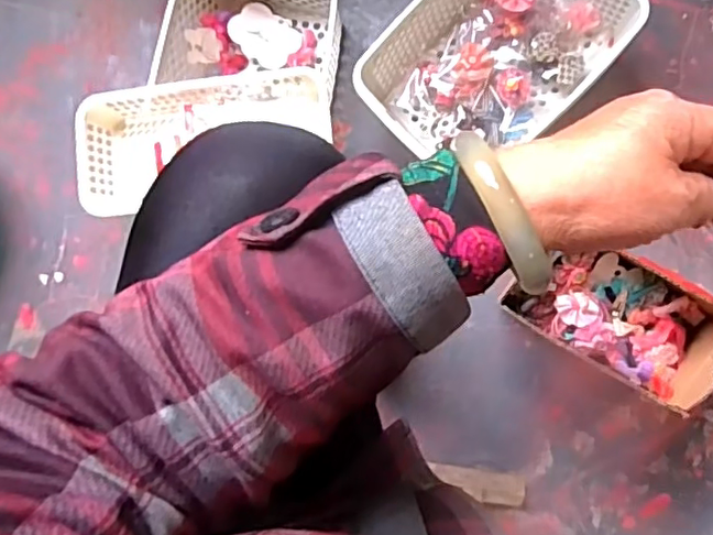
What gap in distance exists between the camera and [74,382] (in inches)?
10.29

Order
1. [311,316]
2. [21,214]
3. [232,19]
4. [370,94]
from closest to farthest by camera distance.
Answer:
[311,316] → [370,94] → [232,19] → [21,214]

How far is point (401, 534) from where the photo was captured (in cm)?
31.6

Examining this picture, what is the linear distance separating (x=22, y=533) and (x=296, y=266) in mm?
120

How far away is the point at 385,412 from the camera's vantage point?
0.761m

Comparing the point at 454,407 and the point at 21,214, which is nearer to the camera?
the point at 454,407

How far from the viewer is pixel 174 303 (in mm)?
268

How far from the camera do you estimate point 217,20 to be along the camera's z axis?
794mm

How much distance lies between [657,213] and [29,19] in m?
0.942

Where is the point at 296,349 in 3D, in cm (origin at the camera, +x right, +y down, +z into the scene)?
(-2.1, 3.1, 25.5)

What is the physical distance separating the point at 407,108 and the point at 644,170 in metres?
0.561

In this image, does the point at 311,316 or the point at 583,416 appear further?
the point at 583,416

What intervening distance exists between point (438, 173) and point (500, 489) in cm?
56.5

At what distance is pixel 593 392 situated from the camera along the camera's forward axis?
72.4 centimetres

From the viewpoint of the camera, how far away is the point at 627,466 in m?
0.717

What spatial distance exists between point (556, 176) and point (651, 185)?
0.036 metres

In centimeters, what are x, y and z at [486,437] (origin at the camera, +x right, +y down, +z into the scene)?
(15.8, 19.9, 74.9)

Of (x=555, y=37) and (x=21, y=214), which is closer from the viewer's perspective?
(x=555, y=37)

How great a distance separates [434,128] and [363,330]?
0.548 m

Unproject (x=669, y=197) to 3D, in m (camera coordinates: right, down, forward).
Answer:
(0.121, -0.027, 0.228)

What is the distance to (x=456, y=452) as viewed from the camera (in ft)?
2.473

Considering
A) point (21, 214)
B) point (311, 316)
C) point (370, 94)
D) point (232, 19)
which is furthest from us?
point (21, 214)

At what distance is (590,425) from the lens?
0.725 metres
